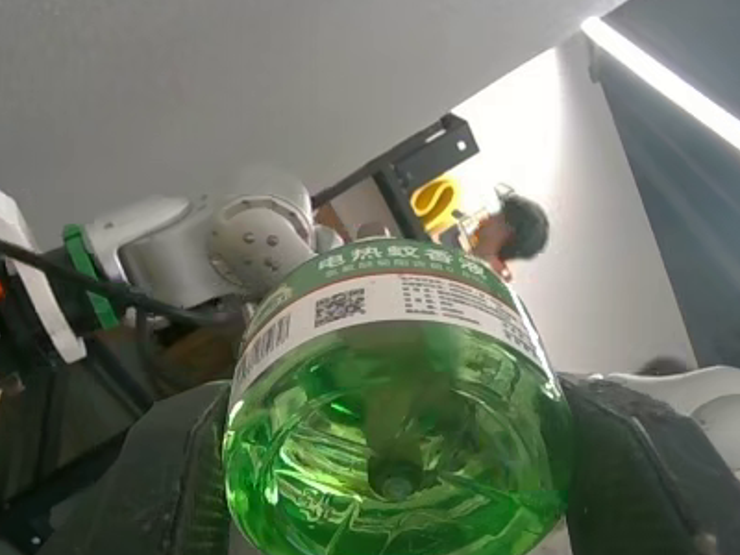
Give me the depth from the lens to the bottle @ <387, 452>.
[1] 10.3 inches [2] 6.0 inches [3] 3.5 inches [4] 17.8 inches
3
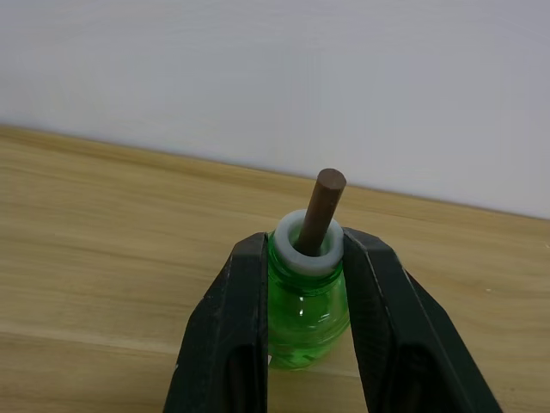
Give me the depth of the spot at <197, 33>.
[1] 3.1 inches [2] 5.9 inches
2
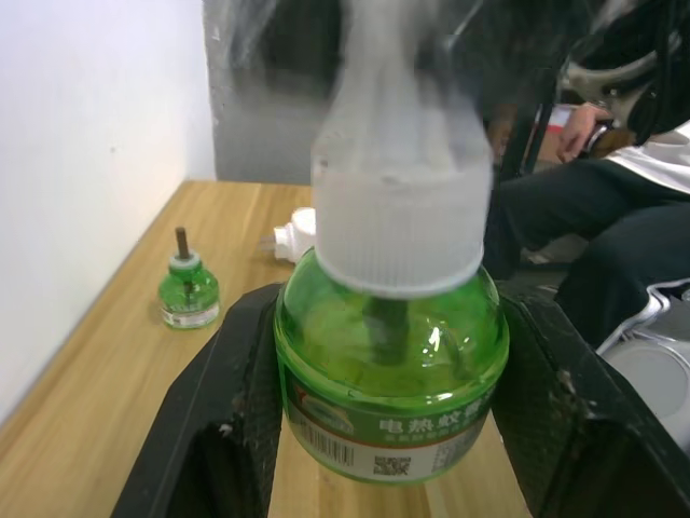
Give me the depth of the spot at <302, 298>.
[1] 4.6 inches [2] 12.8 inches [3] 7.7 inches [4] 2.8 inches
4
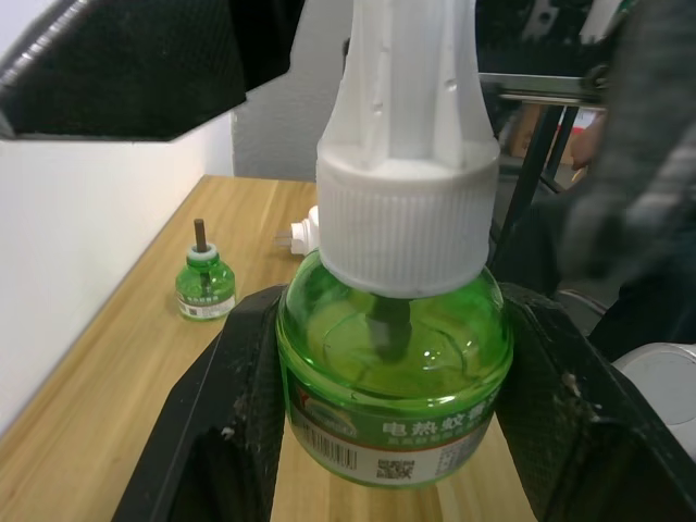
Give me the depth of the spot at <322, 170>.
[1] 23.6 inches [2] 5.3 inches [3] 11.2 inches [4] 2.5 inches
4
